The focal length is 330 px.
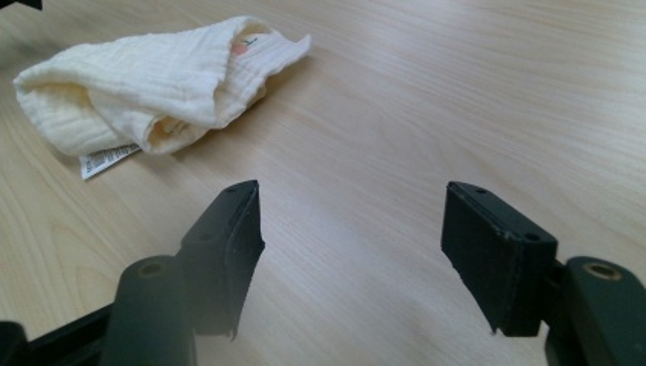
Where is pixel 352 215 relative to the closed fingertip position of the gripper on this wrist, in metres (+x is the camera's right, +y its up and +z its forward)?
(0.007, -0.009, 0.064)

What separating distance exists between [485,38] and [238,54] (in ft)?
0.595

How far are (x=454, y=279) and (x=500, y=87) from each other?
13.7 cm

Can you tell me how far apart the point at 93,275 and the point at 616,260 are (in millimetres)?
256

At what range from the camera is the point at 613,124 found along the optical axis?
18.8 centimetres

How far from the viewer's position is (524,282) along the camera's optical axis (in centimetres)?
7.0

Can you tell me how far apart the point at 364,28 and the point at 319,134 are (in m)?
0.122

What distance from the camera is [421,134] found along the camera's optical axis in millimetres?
202

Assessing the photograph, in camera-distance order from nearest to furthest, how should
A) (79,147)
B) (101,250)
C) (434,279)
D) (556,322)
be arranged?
1. (556,322)
2. (434,279)
3. (101,250)
4. (79,147)

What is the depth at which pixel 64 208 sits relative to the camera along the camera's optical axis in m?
0.205

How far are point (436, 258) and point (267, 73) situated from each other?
15.5cm

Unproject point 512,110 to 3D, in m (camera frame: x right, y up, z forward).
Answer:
(0.118, 0.045, 0.203)

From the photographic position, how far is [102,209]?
201mm

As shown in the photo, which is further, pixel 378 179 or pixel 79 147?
pixel 79 147

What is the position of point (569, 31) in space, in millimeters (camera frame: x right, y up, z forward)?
(180, 111, 238)

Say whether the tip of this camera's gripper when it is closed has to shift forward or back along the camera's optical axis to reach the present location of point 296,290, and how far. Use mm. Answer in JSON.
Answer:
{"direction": "forward", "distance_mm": 46}

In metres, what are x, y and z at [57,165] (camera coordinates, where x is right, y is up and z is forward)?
(-0.185, 0.013, 0.229)

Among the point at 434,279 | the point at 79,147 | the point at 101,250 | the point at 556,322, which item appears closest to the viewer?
the point at 556,322

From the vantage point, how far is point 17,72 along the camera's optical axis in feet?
1.029

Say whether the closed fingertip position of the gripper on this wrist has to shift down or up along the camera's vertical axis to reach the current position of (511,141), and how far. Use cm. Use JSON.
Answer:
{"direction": "up", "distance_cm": 3.3}

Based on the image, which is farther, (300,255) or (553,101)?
(553,101)

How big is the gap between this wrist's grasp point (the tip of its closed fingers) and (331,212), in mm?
67

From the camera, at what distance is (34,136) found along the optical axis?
25.2 cm

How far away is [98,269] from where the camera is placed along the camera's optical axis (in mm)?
178

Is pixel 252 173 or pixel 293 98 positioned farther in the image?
pixel 293 98

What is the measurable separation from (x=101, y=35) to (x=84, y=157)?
177 millimetres

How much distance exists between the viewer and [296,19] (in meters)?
0.296
